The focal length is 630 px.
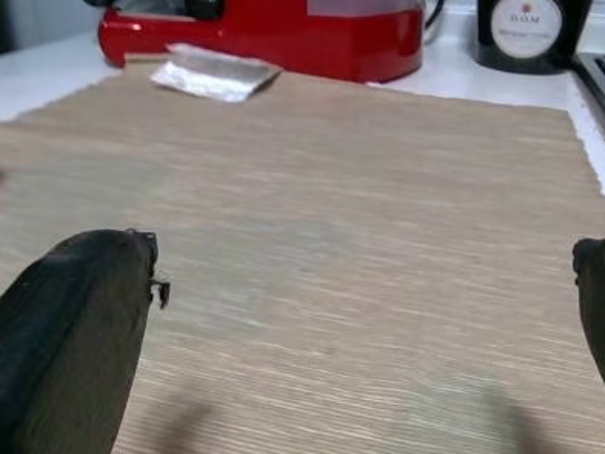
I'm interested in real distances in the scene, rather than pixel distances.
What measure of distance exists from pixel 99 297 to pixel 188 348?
10.9cm

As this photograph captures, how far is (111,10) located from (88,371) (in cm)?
49.2

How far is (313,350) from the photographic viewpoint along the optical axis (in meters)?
0.182

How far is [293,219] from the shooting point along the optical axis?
0.258 metres

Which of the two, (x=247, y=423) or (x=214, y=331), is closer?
(x=247, y=423)

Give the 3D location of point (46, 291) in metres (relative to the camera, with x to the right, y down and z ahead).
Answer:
(-0.029, 0.007, 0.073)

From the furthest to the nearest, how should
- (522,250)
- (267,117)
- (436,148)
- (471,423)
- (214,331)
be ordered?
(267,117), (436,148), (522,250), (214,331), (471,423)

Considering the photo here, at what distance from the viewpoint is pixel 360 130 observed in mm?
366

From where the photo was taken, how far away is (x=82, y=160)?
31.2 centimetres

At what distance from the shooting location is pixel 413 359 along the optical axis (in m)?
0.179

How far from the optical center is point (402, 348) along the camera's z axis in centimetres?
18.3

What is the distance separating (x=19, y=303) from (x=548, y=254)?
0.678 feet

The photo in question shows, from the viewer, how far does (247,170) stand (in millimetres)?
306

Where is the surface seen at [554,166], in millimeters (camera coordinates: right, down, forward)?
(131, -31, 318)

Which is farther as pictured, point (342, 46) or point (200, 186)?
point (342, 46)

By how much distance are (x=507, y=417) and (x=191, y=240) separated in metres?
0.132

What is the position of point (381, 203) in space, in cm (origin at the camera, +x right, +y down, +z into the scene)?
(3.5, -1.1, 27.4)

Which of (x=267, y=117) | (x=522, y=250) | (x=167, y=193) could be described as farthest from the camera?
(x=267, y=117)

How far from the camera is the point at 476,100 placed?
0.427 meters

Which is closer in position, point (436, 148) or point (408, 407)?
point (408, 407)

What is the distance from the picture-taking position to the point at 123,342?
89 millimetres

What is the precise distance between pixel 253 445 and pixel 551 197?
0.635 feet
